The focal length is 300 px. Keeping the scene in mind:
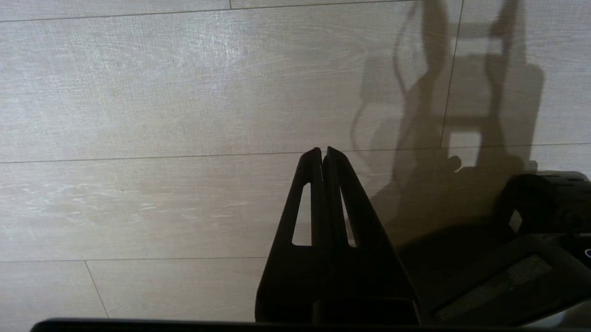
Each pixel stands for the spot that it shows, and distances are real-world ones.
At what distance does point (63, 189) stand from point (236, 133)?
314 mm

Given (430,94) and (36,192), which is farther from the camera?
(36,192)

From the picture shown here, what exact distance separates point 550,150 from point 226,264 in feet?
1.80

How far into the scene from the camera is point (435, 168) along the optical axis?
0.46 m

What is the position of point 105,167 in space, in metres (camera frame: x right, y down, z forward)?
(-0.303, -0.003, 0.473)

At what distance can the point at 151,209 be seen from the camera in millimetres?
502

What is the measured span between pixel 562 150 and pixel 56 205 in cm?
80.6

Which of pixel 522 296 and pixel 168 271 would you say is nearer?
pixel 522 296

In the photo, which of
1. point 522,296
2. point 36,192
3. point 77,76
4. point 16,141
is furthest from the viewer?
point 36,192

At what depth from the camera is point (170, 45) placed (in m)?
0.40

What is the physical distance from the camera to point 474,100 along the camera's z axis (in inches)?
16.35

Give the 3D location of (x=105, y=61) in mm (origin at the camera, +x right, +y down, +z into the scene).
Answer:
(-262, -147, 408)

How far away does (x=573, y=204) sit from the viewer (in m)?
0.36

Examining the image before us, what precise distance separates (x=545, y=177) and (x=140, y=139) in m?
0.58

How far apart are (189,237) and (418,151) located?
1.316 feet

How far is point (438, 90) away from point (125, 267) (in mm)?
608

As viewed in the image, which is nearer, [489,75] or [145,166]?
[489,75]

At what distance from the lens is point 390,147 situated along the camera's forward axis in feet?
1.47

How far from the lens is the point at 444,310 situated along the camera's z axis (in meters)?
0.31

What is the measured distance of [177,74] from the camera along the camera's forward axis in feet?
1.35

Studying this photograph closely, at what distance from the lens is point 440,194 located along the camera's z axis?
1.556ft

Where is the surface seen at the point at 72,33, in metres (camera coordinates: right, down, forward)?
(-0.298, -0.179, 0.396)

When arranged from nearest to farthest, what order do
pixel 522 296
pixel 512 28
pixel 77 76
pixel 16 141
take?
1. pixel 522 296
2. pixel 512 28
3. pixel 77 76
4. pixel 16 141
